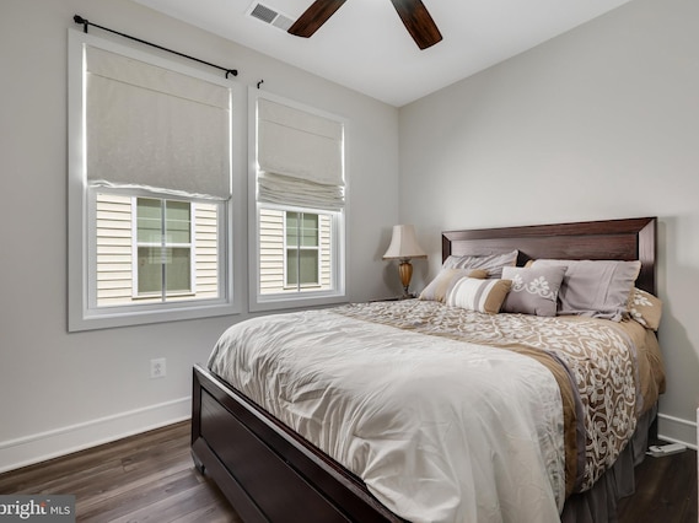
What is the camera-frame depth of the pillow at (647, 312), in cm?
210.5
